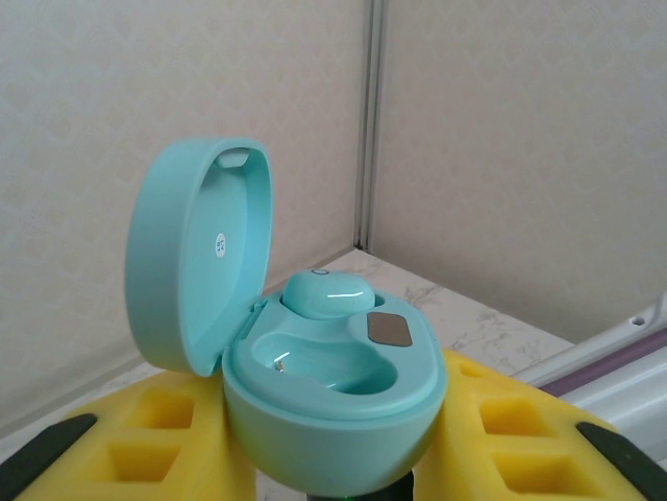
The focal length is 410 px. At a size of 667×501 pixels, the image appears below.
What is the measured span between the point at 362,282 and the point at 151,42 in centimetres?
55.8

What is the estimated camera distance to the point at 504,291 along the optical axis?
84.2cm

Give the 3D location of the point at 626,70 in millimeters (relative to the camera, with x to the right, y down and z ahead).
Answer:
(433, -262, 589)

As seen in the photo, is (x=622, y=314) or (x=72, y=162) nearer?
(x=72, y=162)

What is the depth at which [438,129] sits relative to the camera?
2.694ft

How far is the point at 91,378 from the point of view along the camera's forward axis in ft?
2.029

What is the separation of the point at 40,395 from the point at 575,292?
89.7 cm

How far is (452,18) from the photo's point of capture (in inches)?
28.59

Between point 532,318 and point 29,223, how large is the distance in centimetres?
86.1

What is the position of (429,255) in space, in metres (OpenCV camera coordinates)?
(0.228, 0.013, 0.942)

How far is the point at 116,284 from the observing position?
604mm

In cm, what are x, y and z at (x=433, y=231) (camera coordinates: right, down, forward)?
(22.8, -4.2, 91.3)

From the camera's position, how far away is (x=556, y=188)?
70.9 cm

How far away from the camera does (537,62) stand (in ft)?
2.170

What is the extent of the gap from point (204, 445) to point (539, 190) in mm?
792

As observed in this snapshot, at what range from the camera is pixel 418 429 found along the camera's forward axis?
0.060 meters

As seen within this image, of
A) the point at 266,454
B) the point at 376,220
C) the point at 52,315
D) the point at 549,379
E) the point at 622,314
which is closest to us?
the point at 266,454

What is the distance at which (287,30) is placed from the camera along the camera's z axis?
670 millimetres

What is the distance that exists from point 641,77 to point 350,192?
1.870 feet

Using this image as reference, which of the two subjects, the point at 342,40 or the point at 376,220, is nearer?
the point at 342,40

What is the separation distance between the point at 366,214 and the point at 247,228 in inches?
35.97

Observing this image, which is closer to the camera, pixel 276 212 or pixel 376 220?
pixel 276 212

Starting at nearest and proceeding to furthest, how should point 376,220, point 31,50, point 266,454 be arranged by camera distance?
point 266,454 < point 31,50 < point 376,220
